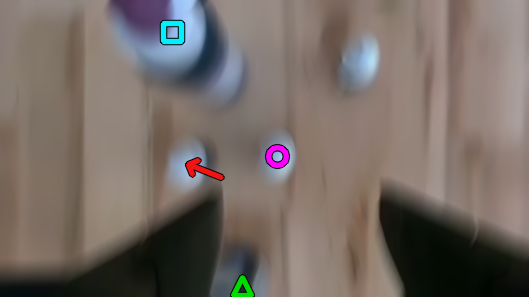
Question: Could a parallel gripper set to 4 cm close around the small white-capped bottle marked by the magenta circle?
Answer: yes

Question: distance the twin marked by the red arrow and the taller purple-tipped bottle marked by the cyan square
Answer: About 7.4 cm.

